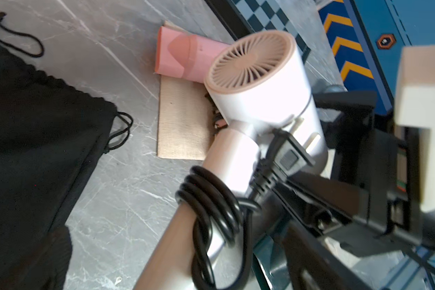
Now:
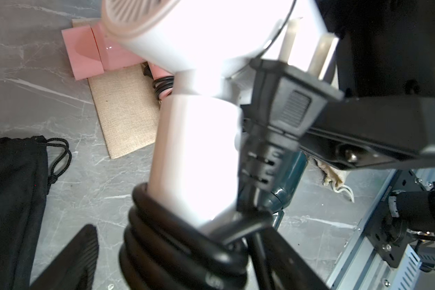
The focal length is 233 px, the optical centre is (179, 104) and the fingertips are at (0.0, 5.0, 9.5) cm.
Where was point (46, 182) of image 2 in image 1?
[102, 149]
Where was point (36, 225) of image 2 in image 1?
[82, 185]
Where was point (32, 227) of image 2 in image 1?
[78, 185]
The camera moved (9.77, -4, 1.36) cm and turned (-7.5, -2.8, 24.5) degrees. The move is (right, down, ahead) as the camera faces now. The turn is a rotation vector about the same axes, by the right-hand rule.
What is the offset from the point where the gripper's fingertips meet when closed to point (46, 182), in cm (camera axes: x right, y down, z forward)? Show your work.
Match in image 1: (102, 149)
Lens distortion: small
Without the rotation = (102, 149) rotated by (7.5, 2.8, -24.5) degrees = (134, 143)
Disparity in x = 134 − 46 = 88 px
Pixels from centre = 134 − 179 = -45 px
Depth = (focal length × move right − pixels from centre × move ahead) / disparity = (233 × 9.77 − (-45) × 1.36) / 88 = (2276.41 − (-61.2)) / 88 = 2337.61 / 88 = 26.6 cm
Right of the camera ≈ -15.2 cm
Down from the camera ≈ 8.4 cm
From the fingertips = (right, down, depth) − fingertips = (-15.2, 8.4, 26.6) − (0.0, 5.0, 9.5) = (-15.2, 3.4, 17.1) cm
Would the fingertips close on that exact spot? no
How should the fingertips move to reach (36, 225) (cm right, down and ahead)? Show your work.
Match in image 1: (82, 185)
Lens distortion: small
Without the rotation = (82, 185) rotated by (7.5, 2.8, -24.5) degrees = (132, 180)
Disparity in x = 132 − 36 = 96 px
Pixels from centre = 132 − 179 = -47 px
Depth = (focal length × move right − pixels from centre × move ahead) / disparity = (233 × 9.77 − (-47) × 1.36) / 96 = (2276.41 − (-63.92)) / 96 = 2340.33 / 96 = 24.4 cm
Right of the camera ≈ -14.9 cm
Down from the camera ≈ 11.9 cm
From the fingertips = (right, down, depth) − fingertips = (-14.9, 11.9, 24.4) − (0.0, 5.0, 9.5) = (-14.9, 6.9, 14.9) cm
Would the fingertips close on that exact spot? no
